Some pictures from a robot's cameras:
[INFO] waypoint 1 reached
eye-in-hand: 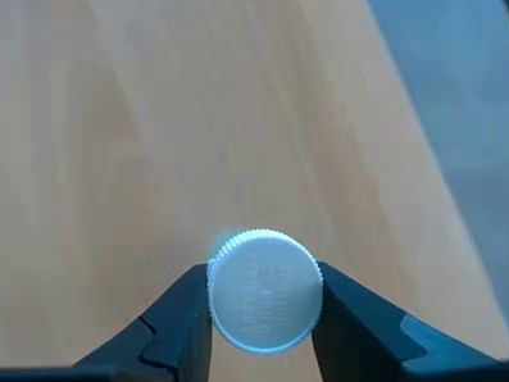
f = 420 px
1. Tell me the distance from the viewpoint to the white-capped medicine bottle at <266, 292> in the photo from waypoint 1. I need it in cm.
9.2 cm.
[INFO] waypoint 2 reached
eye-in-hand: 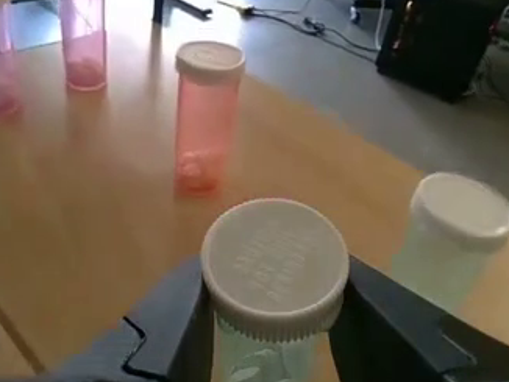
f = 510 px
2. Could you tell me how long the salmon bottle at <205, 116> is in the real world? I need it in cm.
6.6 cm.
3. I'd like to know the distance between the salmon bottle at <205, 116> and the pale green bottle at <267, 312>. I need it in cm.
12.8 cm.
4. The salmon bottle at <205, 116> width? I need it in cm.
2.4 cm.
